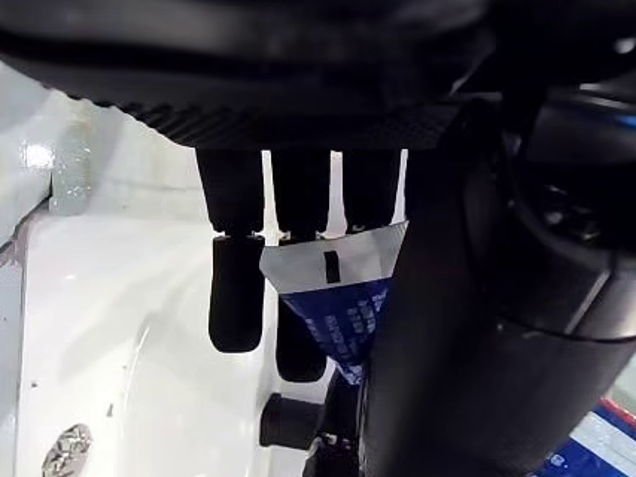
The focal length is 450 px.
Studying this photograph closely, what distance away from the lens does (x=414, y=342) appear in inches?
2.63

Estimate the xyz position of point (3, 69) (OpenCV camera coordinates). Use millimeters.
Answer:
(-107, -57, 181)

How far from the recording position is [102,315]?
17.01 inches

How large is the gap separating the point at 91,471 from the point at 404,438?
47.8 centimetres

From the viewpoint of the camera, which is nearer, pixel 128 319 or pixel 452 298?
pixel 452 298

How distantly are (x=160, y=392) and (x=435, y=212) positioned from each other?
0.49 metres

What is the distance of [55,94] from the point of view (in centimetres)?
20.5

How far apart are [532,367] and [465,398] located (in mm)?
12

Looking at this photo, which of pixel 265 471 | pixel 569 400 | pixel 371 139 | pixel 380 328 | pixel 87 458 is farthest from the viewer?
pixel 265 471

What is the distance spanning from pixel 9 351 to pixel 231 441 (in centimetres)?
35.7

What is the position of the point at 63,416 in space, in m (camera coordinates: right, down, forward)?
(-0.214, 0.153, 0.409)

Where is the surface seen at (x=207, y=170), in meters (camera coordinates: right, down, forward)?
(-0.032, -0.019, 0.145)

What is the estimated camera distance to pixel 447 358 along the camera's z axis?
6.2 cm

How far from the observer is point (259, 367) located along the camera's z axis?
500 millimetres

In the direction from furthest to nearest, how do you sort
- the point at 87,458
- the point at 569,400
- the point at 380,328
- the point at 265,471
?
the point at 265,471 > the point at 87,458 > the point at 380,328 > the point at 569,400

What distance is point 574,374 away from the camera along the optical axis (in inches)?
2.17

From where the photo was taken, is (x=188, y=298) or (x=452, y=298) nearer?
(x=452, y=298)

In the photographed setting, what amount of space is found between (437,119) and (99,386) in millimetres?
452

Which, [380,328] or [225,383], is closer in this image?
[380,328]

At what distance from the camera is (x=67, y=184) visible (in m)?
0.21

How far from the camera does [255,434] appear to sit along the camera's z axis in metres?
0.51

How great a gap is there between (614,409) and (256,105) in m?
0.13

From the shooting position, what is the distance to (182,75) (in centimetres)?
6.4
